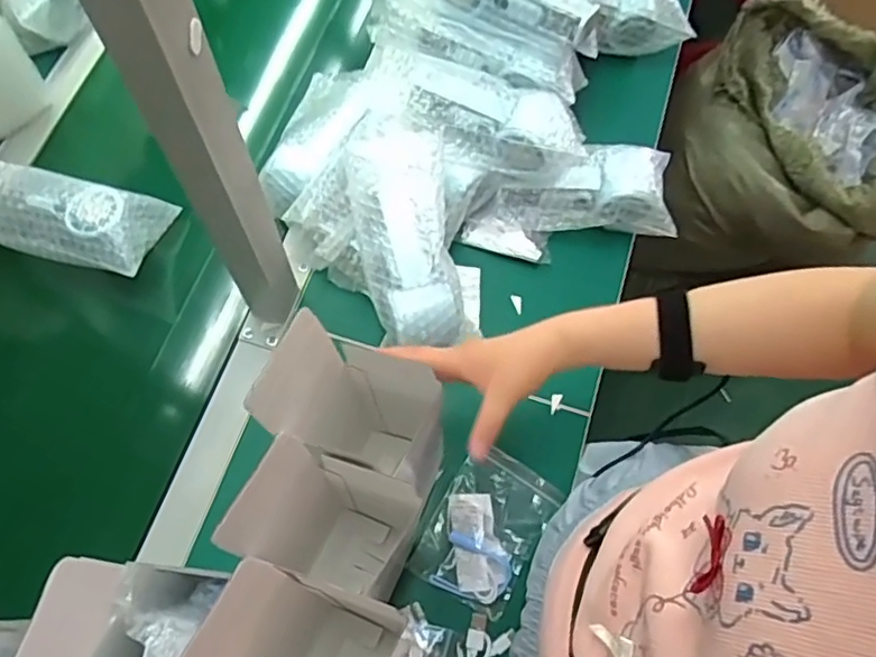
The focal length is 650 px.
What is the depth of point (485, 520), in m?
0.549
